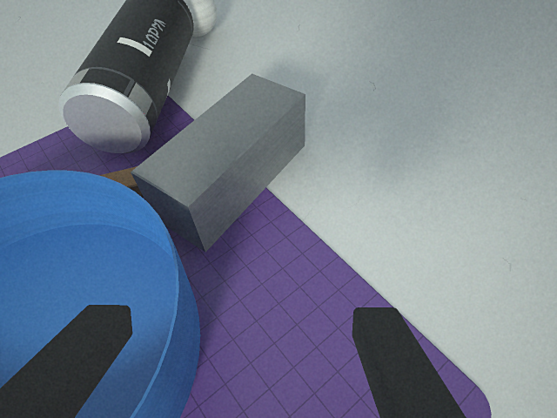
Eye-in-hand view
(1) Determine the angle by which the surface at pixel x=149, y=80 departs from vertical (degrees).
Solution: 26
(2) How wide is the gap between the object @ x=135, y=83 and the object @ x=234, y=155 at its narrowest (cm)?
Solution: 3.7
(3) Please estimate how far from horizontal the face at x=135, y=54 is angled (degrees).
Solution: 34
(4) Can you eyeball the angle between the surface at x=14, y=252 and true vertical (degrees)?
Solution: 90
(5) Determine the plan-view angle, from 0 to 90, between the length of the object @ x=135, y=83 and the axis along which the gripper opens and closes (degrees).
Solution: 86
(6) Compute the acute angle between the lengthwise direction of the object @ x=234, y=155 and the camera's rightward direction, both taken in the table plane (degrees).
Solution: 55
